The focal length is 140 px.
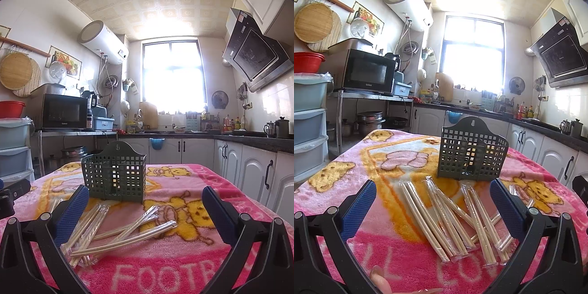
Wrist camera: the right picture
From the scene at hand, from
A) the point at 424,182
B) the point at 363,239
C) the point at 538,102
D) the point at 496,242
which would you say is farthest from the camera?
the point at 538,102

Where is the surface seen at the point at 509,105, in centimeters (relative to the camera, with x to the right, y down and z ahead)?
(108.1, -63.3, 192.6)

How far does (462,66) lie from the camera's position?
6.848 feet

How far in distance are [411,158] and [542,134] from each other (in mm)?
941

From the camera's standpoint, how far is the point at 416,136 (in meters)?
0.727

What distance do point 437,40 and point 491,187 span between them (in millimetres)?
2622

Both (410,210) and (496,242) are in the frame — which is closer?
(496,242)

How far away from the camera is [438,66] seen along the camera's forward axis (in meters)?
2.068

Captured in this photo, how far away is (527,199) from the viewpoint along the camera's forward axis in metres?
0.287

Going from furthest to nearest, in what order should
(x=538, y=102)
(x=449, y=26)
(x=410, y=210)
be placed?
(x=449, y=26) > (x=538, y=102) > (x=410, y=210)

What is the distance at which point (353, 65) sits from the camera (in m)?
0.600

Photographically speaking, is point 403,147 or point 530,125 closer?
point 403,147

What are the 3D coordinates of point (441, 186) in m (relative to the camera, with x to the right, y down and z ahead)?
(0.003, 0.091, 0.314)

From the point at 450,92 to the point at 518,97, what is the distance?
1140mm

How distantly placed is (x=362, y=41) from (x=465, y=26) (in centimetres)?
228.4

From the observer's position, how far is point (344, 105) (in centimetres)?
99.1

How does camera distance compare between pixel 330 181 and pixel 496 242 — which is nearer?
pixel 496 242

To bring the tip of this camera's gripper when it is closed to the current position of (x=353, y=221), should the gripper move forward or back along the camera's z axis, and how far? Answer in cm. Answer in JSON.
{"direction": "back", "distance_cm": 6.8}

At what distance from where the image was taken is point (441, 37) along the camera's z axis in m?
1.905

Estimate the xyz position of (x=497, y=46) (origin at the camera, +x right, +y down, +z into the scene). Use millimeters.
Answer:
(1058, -1791, 1890)

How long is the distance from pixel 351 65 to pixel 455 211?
0.885 m

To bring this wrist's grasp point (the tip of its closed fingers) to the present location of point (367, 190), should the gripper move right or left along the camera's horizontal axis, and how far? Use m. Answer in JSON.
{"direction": "left", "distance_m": 0.043}

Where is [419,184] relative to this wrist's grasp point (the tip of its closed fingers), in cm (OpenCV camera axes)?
(-3.9, 5.4, 17.7)

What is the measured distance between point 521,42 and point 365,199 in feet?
9.648

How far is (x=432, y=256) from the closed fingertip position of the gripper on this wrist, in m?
0.111

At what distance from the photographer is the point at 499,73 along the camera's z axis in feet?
6.605

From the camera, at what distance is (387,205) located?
0.728 feet
